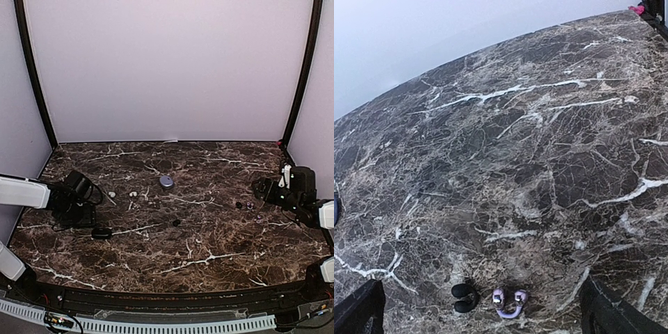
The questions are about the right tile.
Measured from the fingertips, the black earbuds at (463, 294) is 4 inches away.
